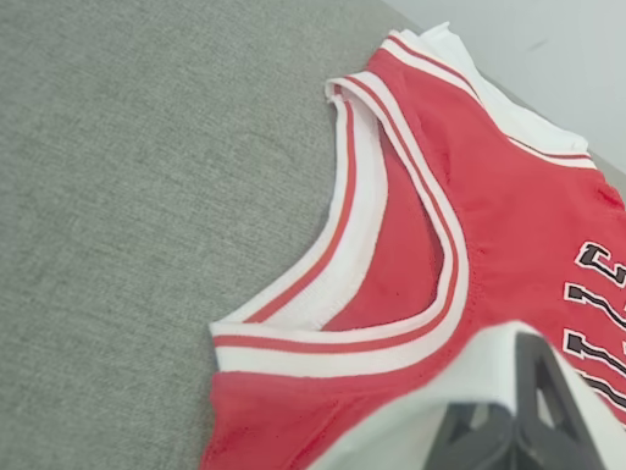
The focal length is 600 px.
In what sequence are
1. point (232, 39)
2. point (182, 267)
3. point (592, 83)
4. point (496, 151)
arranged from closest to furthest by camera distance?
point (182, 267), point (232, 39), point (496, 151), point (592, 83)

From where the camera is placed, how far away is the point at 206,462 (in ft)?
0.520

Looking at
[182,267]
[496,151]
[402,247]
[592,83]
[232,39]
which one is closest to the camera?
[182,267]

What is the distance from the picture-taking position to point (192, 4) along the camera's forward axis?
27.8 cm

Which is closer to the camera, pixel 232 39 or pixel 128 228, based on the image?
pixel 128 228

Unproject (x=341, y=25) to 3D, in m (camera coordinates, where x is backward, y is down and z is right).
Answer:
(-0.341, -0.114, 0.016)

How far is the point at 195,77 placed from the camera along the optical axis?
0.245m

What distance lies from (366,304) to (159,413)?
0.074 meters

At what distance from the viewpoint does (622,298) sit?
0.284 m

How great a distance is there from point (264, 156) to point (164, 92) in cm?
3.9

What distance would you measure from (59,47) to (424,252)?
0.458ft

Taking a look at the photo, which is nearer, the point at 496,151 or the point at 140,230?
the point at 140,230

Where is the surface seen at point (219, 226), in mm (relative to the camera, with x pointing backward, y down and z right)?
(-204, -2, -28)

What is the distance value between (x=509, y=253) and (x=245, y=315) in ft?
0.444

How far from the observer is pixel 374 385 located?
0.602 ft

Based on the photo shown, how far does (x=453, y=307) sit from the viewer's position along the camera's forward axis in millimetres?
219

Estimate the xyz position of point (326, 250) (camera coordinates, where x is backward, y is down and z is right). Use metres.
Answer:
(-0.213, 0.006, 0.005)

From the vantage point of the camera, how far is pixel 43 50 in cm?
22.1

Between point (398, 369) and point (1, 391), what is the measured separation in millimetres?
102

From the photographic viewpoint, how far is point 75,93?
0.704 ft

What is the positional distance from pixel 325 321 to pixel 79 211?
0.074 m

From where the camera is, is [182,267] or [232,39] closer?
[182,267]

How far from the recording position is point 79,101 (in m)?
0.213
